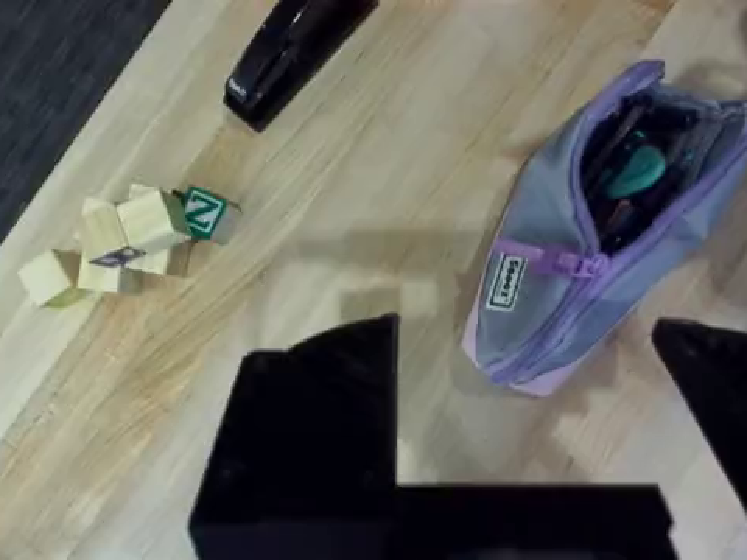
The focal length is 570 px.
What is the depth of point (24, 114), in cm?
135.1
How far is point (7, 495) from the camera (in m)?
0.409
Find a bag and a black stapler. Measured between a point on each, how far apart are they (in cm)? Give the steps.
Bag: at (556, 235), depth ≈ 32.5 cm
Black stapler: at (307, 25), depth ≈ 38.1 cm
Gap in the image plane ≈ 21.1 cm
Depth gap = 38.1 - 32.5 = 5.6 cm
Straight-line distance = √(gap in the image plane² + depth gap²) = √(21.1² + 5.6²) = 21.8 cm
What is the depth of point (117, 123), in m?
0.424
